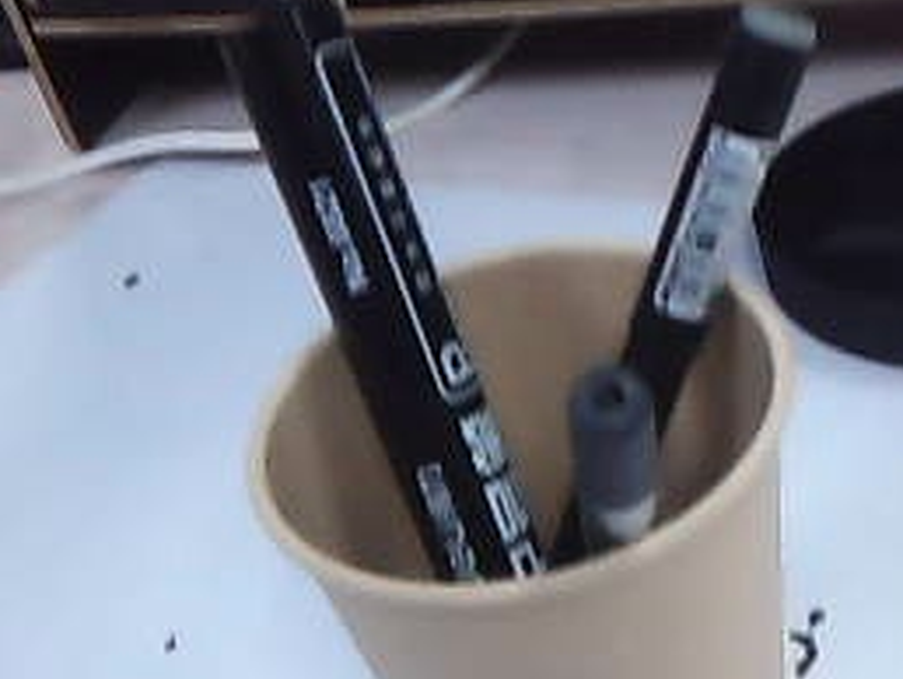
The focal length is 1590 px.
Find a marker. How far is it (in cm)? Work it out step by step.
Position in the image: (302, 78)
Edge pixels: (332, 315), (434, 276)
Size in pixels = √((434 − 332)² + (315 − 276)²) = 109 px
Physical size ≈ 1.5 cm
Depth = focal length × physical size ÷ size in pixels = 1590 × 1.5 ÷ 109 = 21.9 cm
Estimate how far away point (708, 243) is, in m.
0.219
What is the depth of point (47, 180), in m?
0.497
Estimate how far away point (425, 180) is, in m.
0.456
